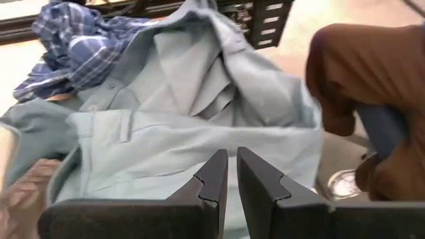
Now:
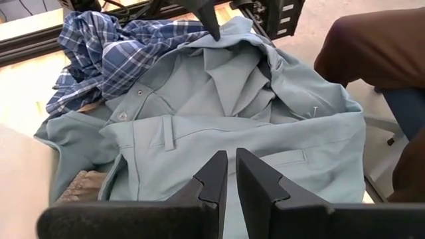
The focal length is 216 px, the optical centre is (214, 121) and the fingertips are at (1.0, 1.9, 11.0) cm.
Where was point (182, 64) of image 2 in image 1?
[153, 62]
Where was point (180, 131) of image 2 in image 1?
[137, 125]
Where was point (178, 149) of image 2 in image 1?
[132, 141]
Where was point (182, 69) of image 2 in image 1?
[151, 66]
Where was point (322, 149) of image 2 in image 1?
[275, 156]
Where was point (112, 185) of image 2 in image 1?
[68, 174]
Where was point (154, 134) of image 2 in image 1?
[113, 125]
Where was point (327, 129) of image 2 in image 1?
[281, 139]
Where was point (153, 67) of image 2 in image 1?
[120, 62]
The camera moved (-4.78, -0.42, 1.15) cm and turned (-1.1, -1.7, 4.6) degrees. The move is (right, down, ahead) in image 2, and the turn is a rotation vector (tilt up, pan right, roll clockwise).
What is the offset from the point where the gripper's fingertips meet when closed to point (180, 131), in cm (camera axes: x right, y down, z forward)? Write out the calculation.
Match in image 1: (137, 125)
Lens distortion: small
Corrected for the turn = (137, 125) rotated by (1.1, 1.7, -4.6) degrees = (145, 127)
Parallax in x = 145 - 180 = -35 px
Pixels from centre = 145 - 214 = -69 px
Depth = (focal length · move right - pixels from centre · move ahead) / parallax = (216 · (-4.78) - (-69) · 1.15) / (-35) = (-1032.48 - (-79.35)) / (-35) = -953.13 / (-35) = 27.2 cm
Right of the camera = (x - centre x) · depth / focal length = (180 - 214) · 27.2 / 216 = -4.3 cm
Down from the camera = (y - centre y) · depth / focal length = (131 - 121) · 27.2 / 216 = 1.3 cm
Offset = (right, down, depth) - fingertips = (-4.3, 1.3, 27.2) - (1.0, 1.9, 11.0) = (-5.3, -0.6, 16.2) cm
Between the fingers? no
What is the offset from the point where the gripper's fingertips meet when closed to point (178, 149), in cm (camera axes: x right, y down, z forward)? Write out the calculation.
Match in image 1: (132, 141)
Lens distortion: small
Corrected for the turn = (132, 141) rotated by (1.1, 1.7, -4.6) degrees = (141, 143)
Parallax in x = 141 - 178 = -37 px
Pixels from centre = 141 - 214 = -73 px
Depth = (focal length · move right - pixels from centre · move ahead) / parallax = (216 · (-4.78) - (-73) · 1.15) / (-37) = (-1032.48 - (-83.95)) / (-37) = -948.53 / (-37) = 25.6 cm
Right of the camera = (x - centre x) · depth / focal length = (178 - 214) · 25.6 / 216 = -4.3 cm
Down from the camera = (y - centre y) · depth / focal length = (149 - 121) · 25.6 / 216 = 3.3 cm
Offset = (right, down, depth) - fingertips = (-4.3, 3.3, 25.6) - (1.0, 1.9, 11.0) = (-5.3, 1.4, 14.6) cm
Between the fingers? no
